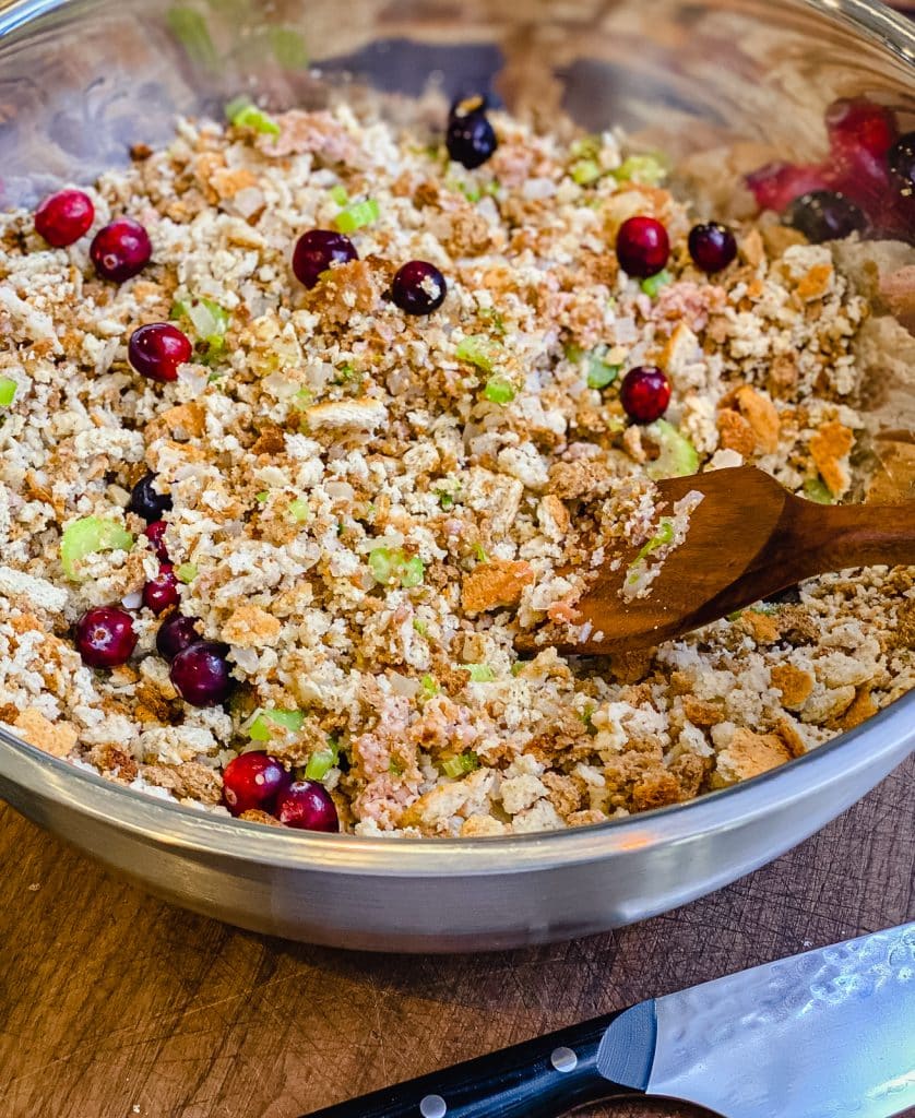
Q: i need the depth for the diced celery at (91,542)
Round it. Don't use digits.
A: forty-two centimetres
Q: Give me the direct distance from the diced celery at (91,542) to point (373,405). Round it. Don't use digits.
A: eight centimetres
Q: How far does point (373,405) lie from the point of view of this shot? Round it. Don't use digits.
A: forty-three centimetres
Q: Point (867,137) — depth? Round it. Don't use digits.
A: forty-six centimetres
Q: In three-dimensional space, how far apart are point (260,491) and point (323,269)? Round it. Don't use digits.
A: seven centimetres
